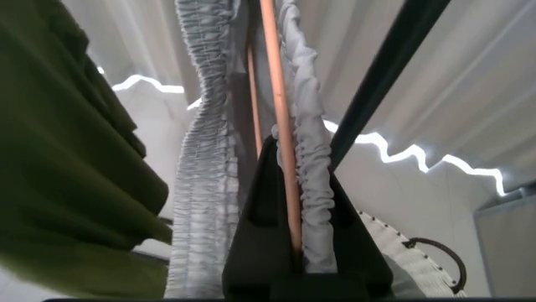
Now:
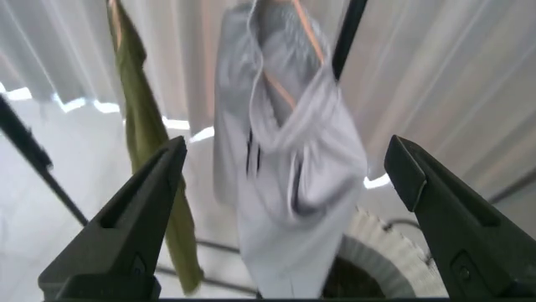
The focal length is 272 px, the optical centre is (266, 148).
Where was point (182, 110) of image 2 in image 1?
[175, 75]
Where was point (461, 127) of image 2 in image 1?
[509, 101]
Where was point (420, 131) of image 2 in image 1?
[456, 104]
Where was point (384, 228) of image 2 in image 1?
[405, 243]
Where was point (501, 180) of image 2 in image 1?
out of view
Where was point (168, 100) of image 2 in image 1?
[157, 64]
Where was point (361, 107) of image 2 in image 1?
hidden
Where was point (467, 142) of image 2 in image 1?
[514, 117]
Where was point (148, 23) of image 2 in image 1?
out of view
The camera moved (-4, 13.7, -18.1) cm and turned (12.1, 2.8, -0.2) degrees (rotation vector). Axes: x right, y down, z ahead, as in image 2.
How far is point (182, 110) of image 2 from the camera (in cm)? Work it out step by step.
Match in image 1: (175, 75)
Lens distortion: small
Corrected for the turn = (175, 75) rotated by (-12.1, -2.8, 0.2) degrees = (163, 133)
Shift in y = 133 − 110 = 23 px
Pixels from centre = 133 − 148 = -15 px
Depth = (focal length × move down − pixels from centre × move ahead) ÷ shift = (272 × 13.7 − (-15) × (-18.1)) ÷ 23 = (3726.4 − 271.5) ÷ 23 = 3454.9 ÷ 23 = 150.2 cm
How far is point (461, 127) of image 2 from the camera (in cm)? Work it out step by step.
Match in image 1: (509, 101)
Lens distortion: small
Corrected for the turn = (509, 101) rotated by (-12.1, -2.8, 0.2) degrees = (483, 160)
Shift in y = 160 − 127 = 33 px
Pixels from centre = 160 − 148 = 12 px
Depth = (focal length × move down − pixels from centre × move ahead) ÷ shift = (272 × 13.7 − 12 × (-18.1)) ÷ 33 = (3726.4 − (-217.2)) ÷ 33 = 3943.6 ÷ 33 = 119.5 cm
